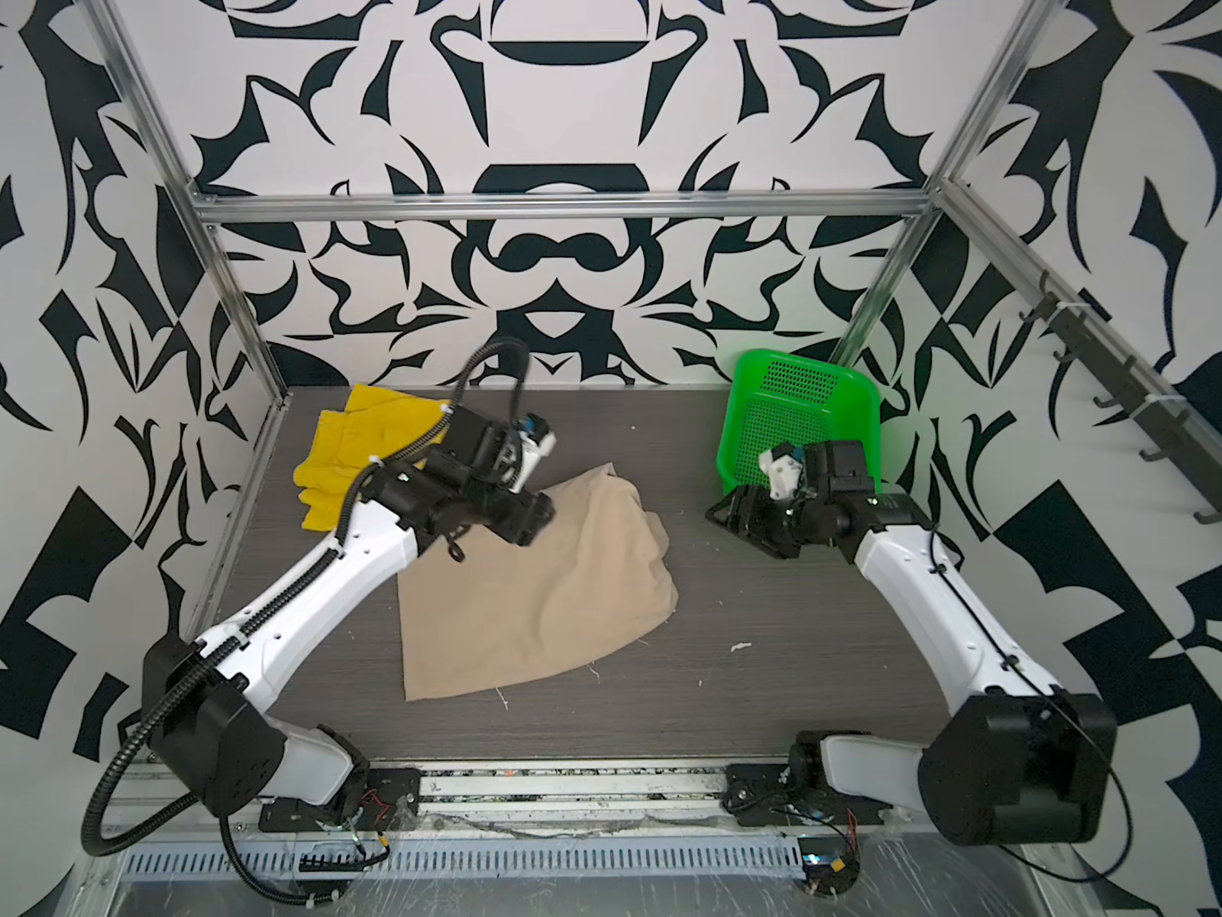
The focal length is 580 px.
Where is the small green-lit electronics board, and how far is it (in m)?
(831, 864), 0.715 m
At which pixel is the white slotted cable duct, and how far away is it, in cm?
(601, 852), 72.1 cm
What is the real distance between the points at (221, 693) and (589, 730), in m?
0.560
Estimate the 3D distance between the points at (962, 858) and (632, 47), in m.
1.130
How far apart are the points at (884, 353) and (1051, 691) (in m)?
0.826
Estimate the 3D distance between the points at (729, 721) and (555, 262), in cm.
80.1
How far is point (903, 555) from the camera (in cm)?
53.7
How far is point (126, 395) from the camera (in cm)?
83.4
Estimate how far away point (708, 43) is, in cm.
79.9
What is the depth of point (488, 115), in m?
0.871
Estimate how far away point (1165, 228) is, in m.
0.623
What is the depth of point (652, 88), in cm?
83.7
